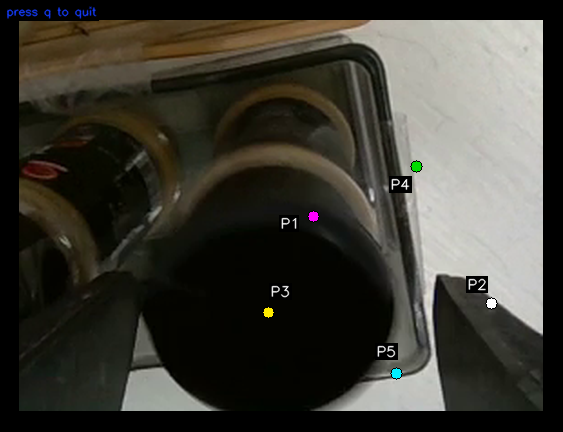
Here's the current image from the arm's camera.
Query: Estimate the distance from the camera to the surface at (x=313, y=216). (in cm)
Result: 10.3 centimeters
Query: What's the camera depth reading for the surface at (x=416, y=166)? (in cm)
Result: 22.1 centimeters
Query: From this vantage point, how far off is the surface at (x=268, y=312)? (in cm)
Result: 10.6 centimeters
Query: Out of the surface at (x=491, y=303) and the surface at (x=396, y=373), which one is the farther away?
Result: the surface at (x=396, y=373)
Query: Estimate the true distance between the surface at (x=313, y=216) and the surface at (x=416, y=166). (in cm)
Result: 12.5 centimeters
